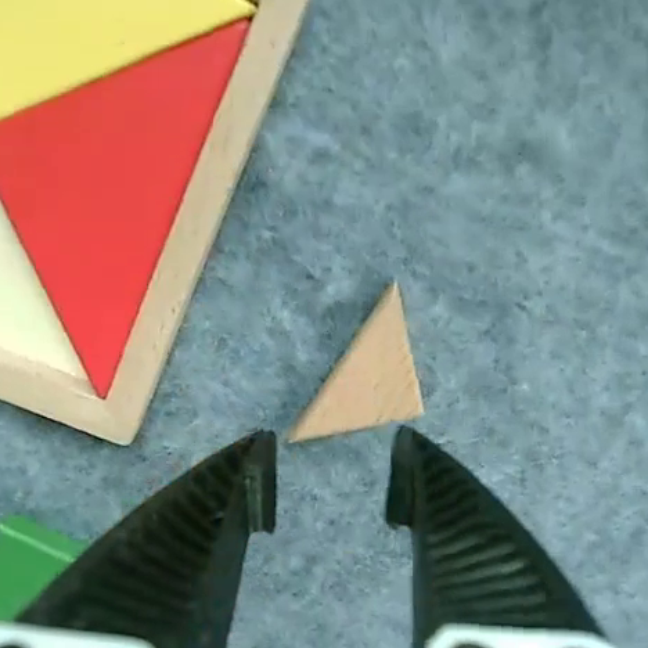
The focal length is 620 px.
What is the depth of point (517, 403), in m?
0.164
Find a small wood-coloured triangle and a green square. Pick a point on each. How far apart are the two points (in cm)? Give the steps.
Small wood-coloured triangle: pixel (370, 381), depth ≈ 15.3 cm
Green square: pixel (13, 589), depth ≈ 16.5 cm
Difference in the image plane ≈ 10.9 cm
Depth difference = 16.5 - 15.3 = 1.2 cm
Total distance = √(difference in the image plane² + depth difference²) = √(10.9² + 1.2²) = 11.0 cm
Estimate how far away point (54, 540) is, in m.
0.166
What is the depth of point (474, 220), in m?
0.155
